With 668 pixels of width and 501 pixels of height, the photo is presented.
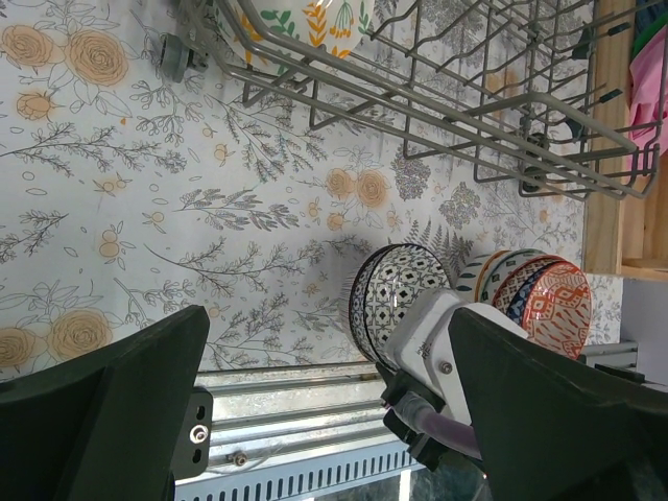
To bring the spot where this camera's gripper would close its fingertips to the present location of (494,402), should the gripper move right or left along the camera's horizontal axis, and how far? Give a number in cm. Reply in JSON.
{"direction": "right", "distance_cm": 4.6}

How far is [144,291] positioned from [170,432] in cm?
22.0

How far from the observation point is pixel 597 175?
0.368m

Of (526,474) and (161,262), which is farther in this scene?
(161,262)

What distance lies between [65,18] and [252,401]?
32.7cm

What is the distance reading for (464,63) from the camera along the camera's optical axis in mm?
499

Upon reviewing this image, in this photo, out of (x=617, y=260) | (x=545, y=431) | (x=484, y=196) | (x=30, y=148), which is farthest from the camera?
(x=617, y=260)

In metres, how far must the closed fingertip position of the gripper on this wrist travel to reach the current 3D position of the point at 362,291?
0.184

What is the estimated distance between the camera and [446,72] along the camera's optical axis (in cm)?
45.2

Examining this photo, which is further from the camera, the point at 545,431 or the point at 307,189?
the point at 307,189

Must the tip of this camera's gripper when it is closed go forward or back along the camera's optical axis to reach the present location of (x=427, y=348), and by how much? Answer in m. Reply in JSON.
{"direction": "forward", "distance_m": 0.025}

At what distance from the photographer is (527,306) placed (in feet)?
1.256

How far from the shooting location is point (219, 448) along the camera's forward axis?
0.344 metres

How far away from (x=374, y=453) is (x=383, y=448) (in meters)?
0.013

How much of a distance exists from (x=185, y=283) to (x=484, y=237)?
37.8 cm

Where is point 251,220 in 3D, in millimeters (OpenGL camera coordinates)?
(-75, 32, -357)

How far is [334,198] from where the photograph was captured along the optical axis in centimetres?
40.3

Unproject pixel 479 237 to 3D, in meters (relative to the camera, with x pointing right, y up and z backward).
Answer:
(0.185, 0.025, -0.522)

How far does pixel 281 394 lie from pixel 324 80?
0.272 m

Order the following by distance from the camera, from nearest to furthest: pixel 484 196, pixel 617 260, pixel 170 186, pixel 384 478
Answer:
pixel 170 186 < pixel 384 478 < pixel 484 196 < pixel 617 260

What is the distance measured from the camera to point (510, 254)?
43.8 cm

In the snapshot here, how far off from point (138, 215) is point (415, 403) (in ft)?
0.817

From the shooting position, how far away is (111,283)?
29.9cm

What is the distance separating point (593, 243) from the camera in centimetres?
65.2

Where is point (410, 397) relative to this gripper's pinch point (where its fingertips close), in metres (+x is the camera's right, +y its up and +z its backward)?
(0.035, -0.041, -0.023)

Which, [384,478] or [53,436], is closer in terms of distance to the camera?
[53,436]

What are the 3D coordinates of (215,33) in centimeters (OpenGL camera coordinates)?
(-9.9, 18.3, -33.0)
